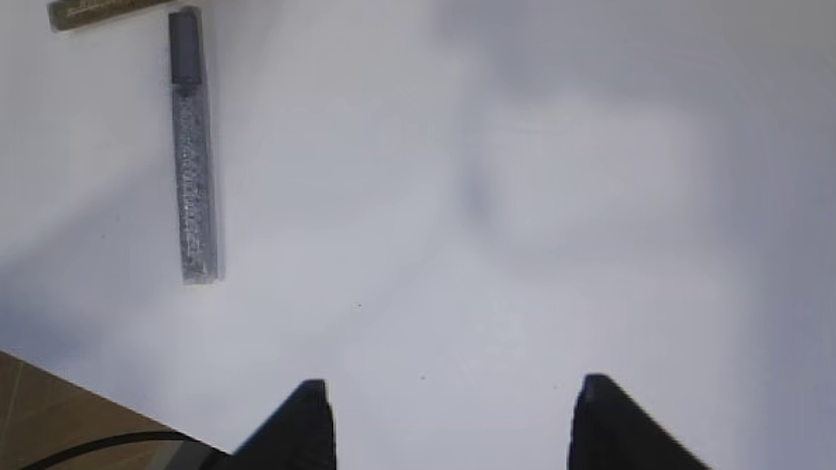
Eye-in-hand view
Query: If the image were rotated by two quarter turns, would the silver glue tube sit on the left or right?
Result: right
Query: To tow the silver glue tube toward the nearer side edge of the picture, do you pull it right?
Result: no
